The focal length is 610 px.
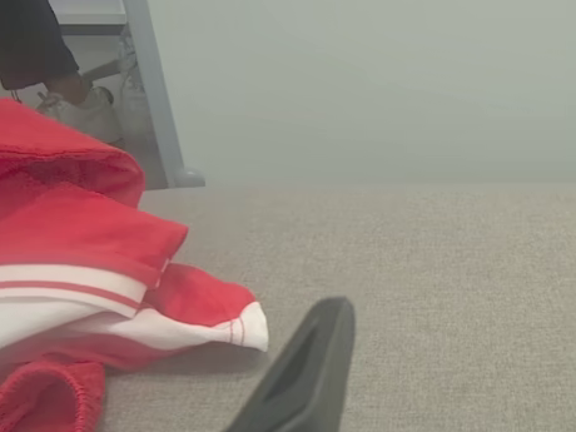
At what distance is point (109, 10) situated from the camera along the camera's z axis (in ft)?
7.420

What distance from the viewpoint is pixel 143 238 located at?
0.338 m

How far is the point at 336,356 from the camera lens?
0.310 feet

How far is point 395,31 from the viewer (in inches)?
30.12

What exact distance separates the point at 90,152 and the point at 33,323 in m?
0.090

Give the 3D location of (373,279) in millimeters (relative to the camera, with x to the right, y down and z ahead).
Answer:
(50, 38, 374)

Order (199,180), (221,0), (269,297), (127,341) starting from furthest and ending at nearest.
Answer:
(199,180) > (221,0) > (269,297) > (127,341)

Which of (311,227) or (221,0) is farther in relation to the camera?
(221,0)

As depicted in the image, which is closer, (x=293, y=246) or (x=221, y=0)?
(x=293, y=246)

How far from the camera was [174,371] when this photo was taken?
12.97 inches

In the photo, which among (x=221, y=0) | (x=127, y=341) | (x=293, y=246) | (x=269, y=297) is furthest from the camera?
(x=221, y=0)

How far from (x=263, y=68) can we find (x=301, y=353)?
30.10 inches

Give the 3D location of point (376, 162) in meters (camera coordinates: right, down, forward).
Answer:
(0.117, -0.073, 0.852)

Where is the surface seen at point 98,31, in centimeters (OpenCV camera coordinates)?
(-56.5, -56.7, 222.7)

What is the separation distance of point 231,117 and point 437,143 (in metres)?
0.271

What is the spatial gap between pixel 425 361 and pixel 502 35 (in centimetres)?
55.4

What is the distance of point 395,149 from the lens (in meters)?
0.836

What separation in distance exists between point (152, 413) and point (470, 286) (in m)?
0.178

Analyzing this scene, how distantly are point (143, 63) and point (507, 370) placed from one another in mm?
705

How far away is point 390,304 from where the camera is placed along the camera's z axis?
34.6cm

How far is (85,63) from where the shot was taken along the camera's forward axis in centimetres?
199.8

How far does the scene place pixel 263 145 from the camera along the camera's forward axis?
0.886m

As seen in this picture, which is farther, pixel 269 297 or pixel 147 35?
pixel 147 35
